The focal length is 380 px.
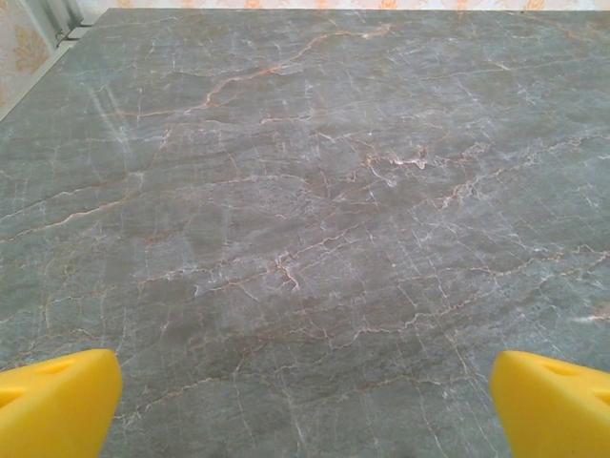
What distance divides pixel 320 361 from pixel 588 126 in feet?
0.779

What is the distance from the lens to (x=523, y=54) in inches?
11.96

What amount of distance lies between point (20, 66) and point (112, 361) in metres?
0.414

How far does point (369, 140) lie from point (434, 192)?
0.187 ft

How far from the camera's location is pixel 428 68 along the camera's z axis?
296 millimetres

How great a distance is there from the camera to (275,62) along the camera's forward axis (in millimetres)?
311

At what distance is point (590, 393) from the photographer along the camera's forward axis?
69mm

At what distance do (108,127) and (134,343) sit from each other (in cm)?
17.1

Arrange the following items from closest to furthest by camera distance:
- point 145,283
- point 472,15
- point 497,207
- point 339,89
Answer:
point 145,283
point 497,207
point 339,89
point 472,15

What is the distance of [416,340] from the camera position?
0.165 m

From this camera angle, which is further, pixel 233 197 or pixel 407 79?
pixel 407 79

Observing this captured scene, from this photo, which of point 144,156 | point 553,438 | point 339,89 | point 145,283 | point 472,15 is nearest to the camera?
point 553,438

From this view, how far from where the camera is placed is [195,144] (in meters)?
0.251

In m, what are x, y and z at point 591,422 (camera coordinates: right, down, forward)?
(0.050, 0.033, 0.064)

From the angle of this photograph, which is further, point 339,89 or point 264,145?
point 339,89

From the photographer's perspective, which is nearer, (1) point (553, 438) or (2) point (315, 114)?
(1) point (553, 438)

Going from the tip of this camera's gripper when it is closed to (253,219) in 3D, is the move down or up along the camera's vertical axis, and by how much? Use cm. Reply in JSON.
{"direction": "up", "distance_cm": 4.0}

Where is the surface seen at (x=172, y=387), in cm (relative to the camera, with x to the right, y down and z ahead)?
(-5.4, 6.6, 15.7)

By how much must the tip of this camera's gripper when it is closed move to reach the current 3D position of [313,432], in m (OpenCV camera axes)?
(0.004, 0.044, 0.051)

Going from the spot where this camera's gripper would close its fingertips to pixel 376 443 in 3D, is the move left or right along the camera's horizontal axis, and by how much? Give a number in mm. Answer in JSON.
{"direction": "right", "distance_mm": 28}

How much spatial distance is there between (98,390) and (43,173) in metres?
0.210

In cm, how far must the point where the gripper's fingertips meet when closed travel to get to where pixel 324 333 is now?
7.7

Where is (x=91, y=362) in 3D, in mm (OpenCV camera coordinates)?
(-47, 29, 83)

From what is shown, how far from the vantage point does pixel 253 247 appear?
7.82 inches

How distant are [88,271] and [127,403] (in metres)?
0.075

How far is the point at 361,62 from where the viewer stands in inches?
12.03

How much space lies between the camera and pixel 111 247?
20.2 centimetres
